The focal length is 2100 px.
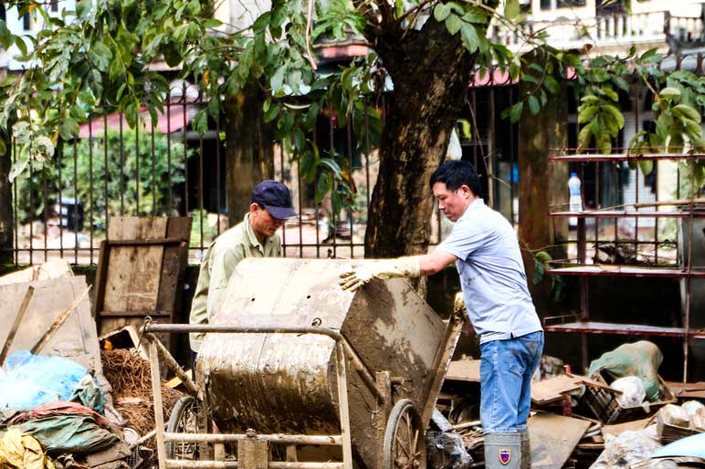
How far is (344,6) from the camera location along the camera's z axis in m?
12.5

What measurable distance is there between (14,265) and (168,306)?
1981 mm

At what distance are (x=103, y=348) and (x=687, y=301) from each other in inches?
182

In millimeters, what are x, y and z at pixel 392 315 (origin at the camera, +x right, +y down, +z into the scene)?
(212, 431, 11228)

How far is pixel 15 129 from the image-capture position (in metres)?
13.1

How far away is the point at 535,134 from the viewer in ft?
55.2

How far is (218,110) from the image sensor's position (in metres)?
15.6

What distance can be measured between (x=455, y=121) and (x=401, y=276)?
13.5 ft

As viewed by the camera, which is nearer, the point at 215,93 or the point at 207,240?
the point at 215,93

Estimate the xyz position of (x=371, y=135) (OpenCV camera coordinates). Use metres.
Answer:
(0.14, -0.72, 15.33)

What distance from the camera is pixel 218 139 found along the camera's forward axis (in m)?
17.6

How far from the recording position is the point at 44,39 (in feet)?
51.5

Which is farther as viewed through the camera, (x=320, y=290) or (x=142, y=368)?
(x=142, y=368)

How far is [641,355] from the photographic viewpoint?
49.9 feet

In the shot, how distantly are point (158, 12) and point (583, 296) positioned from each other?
4094 millimetres

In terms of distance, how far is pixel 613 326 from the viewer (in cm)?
1587

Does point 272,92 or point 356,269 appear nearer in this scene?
point 356,269

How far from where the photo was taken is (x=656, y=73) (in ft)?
50.0

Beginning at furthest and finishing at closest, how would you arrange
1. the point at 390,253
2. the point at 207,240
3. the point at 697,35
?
1. the point at 697,35
2. the point at 207,240
3. the point at 390,253

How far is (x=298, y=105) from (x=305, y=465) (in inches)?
262

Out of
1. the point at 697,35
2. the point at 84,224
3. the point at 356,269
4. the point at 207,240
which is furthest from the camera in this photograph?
the point at 697,35

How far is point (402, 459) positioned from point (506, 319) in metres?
1.00

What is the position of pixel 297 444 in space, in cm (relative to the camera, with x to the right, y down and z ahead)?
(-28, 106, 1056)
